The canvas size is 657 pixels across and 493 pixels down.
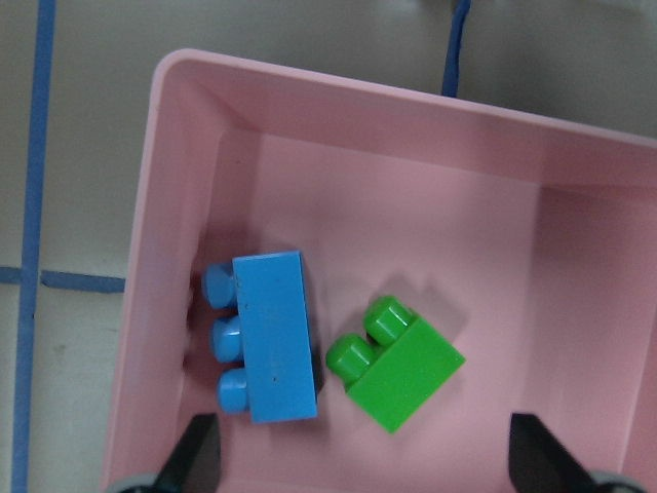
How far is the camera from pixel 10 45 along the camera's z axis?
0.314 meters

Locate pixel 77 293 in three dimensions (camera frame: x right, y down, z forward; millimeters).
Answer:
(-177, 33, 328)

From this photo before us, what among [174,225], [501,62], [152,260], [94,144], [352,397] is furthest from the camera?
[501,62]

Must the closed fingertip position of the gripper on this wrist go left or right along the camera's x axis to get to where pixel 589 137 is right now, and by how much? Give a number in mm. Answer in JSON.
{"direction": "right", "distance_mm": 109}

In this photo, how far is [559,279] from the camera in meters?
0.350

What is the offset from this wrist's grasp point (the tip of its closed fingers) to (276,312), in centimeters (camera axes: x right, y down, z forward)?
(-4.6, -1.8, 12.6)

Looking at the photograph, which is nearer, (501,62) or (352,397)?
(352,397)

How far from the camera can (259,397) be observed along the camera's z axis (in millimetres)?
289

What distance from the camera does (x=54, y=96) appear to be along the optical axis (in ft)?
1.043

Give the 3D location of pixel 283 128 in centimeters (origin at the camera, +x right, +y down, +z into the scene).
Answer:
(-3.2, -7.5, 30.6)

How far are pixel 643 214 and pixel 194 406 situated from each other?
1.156ft

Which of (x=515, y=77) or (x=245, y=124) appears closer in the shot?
(x=245, y=124)

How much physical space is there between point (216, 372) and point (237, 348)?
4.5 centimetres

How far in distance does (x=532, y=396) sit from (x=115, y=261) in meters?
0.319

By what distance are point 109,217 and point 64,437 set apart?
15.8 centimetres

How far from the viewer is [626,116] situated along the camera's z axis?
352 mm

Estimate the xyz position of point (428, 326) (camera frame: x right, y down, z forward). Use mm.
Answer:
(60, 50, 297)

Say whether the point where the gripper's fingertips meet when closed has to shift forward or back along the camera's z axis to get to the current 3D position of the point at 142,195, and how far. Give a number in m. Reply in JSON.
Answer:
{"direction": "forward", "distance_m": 0.052}

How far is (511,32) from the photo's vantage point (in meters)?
0.343

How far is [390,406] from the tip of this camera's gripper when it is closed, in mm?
147

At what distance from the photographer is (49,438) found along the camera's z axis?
331mm

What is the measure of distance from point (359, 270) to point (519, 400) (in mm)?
157

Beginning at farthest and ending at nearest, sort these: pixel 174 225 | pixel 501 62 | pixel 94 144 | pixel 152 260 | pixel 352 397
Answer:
pixel 501 62
pixel 94 144
pixel 352 397
pixel 174 225
pixel 152 260

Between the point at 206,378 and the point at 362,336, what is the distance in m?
0.111

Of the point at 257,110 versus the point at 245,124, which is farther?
the point at 245,124

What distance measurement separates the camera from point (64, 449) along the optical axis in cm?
33.2

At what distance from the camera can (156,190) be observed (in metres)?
0.226
